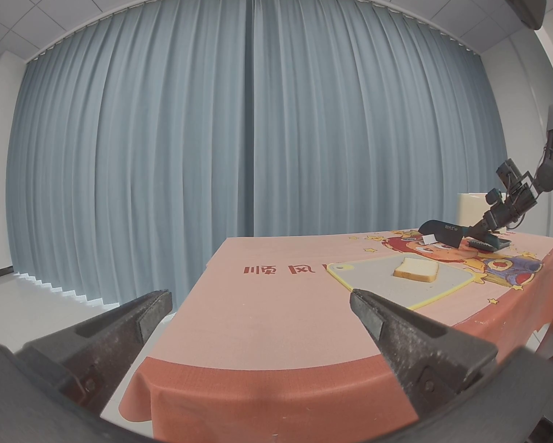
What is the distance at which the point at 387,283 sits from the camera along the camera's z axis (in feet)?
0.989

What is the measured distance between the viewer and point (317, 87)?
1111 millimetres

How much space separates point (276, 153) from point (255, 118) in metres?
0.260

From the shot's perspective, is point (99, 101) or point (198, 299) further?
point (99, 101)

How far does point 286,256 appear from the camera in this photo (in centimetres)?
47.9

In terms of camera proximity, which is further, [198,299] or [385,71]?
[385,71]

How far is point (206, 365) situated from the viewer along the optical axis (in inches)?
5.70

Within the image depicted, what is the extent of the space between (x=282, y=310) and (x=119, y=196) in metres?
1.405

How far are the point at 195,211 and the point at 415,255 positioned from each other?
1.135 meters

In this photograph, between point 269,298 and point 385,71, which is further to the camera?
point 385,71

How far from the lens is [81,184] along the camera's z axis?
999mm

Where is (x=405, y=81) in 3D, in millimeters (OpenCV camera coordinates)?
(1128, -1125, 1182)

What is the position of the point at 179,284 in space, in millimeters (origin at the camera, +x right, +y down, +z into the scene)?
(-672, 462, 1223)

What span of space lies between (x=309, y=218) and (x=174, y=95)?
4.114 feet

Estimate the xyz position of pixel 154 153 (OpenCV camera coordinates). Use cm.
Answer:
(-80.1, -44.2, 104.8)

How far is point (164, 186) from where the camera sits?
1118mm

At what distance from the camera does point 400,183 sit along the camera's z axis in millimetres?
1294

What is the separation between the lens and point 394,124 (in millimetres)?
1219

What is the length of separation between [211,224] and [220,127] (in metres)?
0.622

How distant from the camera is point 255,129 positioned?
1.075m

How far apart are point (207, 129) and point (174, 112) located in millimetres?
283
